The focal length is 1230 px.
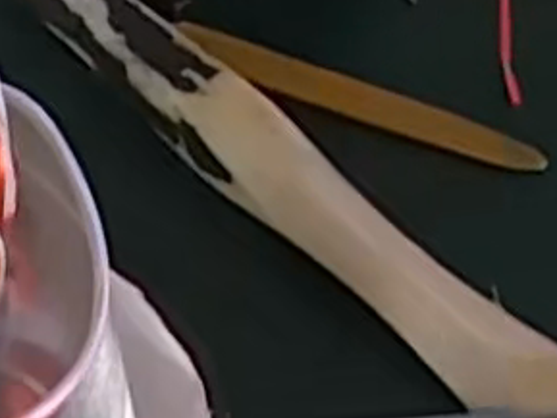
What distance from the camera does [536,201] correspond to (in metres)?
0.557

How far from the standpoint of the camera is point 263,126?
0.448 metres

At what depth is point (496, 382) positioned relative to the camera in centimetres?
37.9

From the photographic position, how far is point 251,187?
1.434 ft

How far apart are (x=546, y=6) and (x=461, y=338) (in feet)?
0.724

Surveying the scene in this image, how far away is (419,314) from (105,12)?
18.2 centimetres

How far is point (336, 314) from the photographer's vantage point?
1.372 feet

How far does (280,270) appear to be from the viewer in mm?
432

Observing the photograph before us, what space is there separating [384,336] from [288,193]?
0.062 meters

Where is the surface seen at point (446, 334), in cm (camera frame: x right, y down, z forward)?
(5.3, 4.0, 39.2)

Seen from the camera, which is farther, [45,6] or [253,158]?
[45,6]

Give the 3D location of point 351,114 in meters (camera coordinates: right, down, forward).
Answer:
(0.028, -0.037, 0.476)

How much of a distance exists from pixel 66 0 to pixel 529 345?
23.2cm

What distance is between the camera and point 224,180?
45.0cm

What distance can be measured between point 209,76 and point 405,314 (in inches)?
4.91

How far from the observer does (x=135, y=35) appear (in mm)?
476

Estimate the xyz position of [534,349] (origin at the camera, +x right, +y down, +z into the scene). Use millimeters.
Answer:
(80, 44, 384)

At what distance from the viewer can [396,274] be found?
406 millimetres

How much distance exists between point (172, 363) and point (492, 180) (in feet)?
0.503
